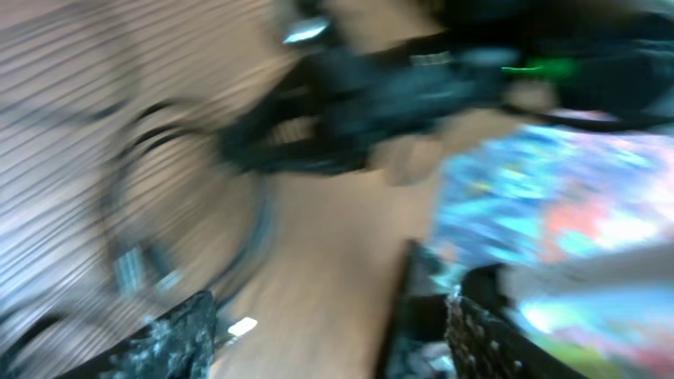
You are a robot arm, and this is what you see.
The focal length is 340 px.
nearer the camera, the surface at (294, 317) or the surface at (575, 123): surface at (575, 123)
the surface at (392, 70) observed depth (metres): 0.20
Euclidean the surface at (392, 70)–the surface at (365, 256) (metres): 0.34
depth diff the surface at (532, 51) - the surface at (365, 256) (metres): -0.29
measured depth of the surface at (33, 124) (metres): 0.24
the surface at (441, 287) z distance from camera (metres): 0.56
